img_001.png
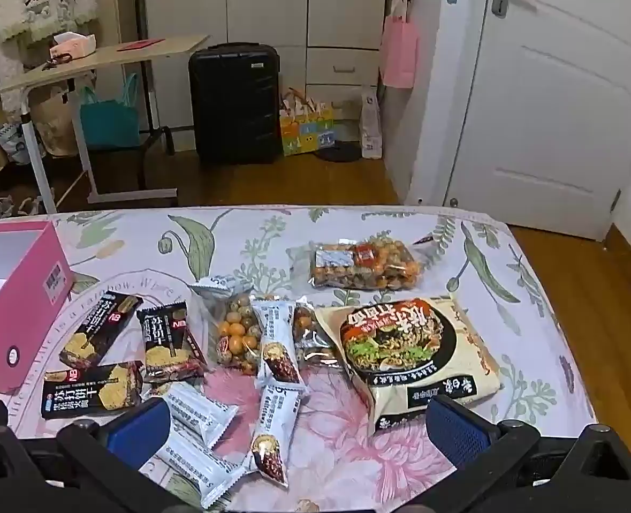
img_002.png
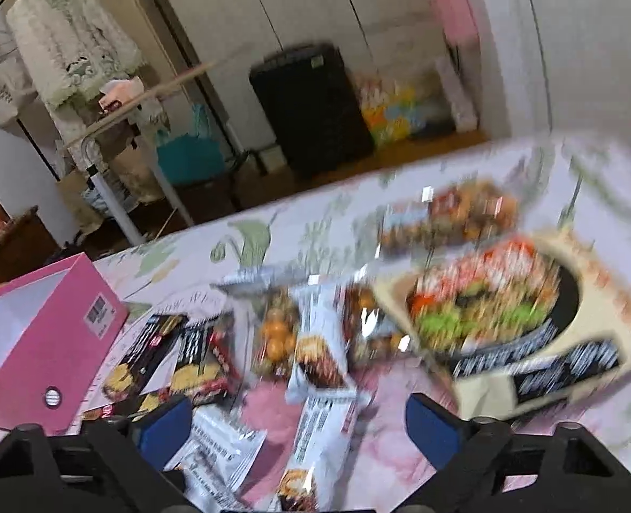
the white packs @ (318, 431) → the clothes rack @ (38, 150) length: 7.2 ft.
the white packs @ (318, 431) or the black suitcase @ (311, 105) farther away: The black suitcase.
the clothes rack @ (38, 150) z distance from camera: 5.6 ft.
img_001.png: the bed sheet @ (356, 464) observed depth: 1.1 ft.
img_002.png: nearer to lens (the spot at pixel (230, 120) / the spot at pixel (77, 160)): The spot at pixel (77, 160).
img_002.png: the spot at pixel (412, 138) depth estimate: 5.6 ft.
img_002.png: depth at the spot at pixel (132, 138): 4.4 ft.
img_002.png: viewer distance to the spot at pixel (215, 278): 1.6 ft.
